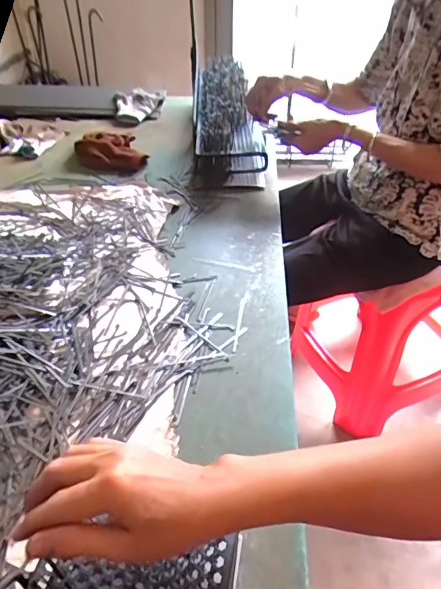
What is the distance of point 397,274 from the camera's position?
960mm

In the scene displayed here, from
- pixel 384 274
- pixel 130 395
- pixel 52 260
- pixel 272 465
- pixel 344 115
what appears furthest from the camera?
pixel 344 115

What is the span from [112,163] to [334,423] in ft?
2.90

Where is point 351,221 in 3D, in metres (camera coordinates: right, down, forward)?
(0.286, -0.159, 1.000)

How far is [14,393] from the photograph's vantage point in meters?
0.55

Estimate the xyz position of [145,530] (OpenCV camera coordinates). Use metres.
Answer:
(-0.047, 0.146, 0.284)

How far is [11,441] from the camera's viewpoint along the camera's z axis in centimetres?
50.5

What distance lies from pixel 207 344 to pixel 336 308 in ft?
3.08

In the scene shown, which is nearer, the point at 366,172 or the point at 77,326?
the point at 77,326

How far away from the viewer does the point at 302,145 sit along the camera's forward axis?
95.9 cm

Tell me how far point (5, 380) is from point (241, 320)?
0.32m

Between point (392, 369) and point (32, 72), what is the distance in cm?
178.4

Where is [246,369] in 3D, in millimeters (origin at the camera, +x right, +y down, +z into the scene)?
(35, 99, 609)

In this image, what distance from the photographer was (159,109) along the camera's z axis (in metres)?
1.35

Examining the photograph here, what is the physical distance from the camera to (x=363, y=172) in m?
0.99

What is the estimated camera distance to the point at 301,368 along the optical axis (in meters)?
1.38

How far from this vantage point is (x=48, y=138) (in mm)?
1213

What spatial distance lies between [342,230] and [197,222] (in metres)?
0.39

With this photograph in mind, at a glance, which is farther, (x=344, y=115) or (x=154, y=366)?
(x=344, y=115)

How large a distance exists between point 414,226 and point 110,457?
78.7 cm

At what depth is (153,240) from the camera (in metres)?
0.84

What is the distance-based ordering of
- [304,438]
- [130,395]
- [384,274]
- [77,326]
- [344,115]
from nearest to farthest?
1. [130,395]
2. [77,326]
3. [384,274]
4. [344,115]
5. [304,438]

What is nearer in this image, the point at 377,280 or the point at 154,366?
the point at 154,366
